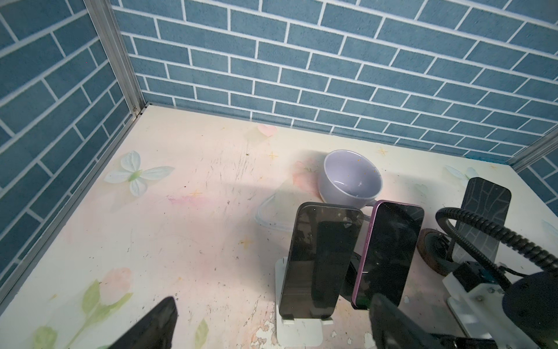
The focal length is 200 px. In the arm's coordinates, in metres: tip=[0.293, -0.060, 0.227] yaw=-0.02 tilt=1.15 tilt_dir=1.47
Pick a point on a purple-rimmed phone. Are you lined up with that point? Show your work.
Purple-rimmed phone: at (389, 256)
Spot straight below the gripper: (239, 340)
Error right in the picture: about 0.191 m
Error up in the picture: about 0.080 m
Picture right, in the arm's axes = (cos(yaw), sin(yaw)) = (cos(-0.02), sin(-0.02)) = (1.000, -0.020)
Picture up, in the arm's axes = (-sin(yaw), cos(yaw)) = (0.020, 1.000)
Move = error right * picture right + error up * picture up = 0.191 * (1.000, -0.020) + 0.080 * (0.020, 1.000) = (0.193, 0.076) m
Target = tip + move = (0.293, -0.060) + (0.193, 0.076) = (0.486, 0.016) m
Length of the move = sqrt(0.193^2 + 0.076^2) = 0.207 m
Lined up (within 0.02 m)? 0.207 >= 0.02, so no
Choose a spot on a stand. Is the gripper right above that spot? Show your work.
Stand: at (298, 334)
Spot straight below the gripper: (239, 340)
Error right in the picture: about 0.083 m
Error up in the picture: about 0.006 m
Picture right, in the arm's axes = (cos(yaw), sin(yaw)) = (cos(-0.02), sin(-0.02)) = (1.000, -0.020)
Picture up, in the arm's axes = (-sin(yaw), cos(yaw)) = (0.020, 1.000)
Move = error right * picture right + error up * picture up = 0.083 * (1.000, -0.020) + 0.006 * (0.020, 1.000) = (0.083, 0.004) m
Target = tip + move = (0.293, -0.060) + (0.083, 0.004) = (0.376, -0.056) m
Length of the move = sqrt(0.083^2 + 0.004^2) = 0.083 m
Lined up (within 0.02 m)? 0.083 >= 0.02, so no
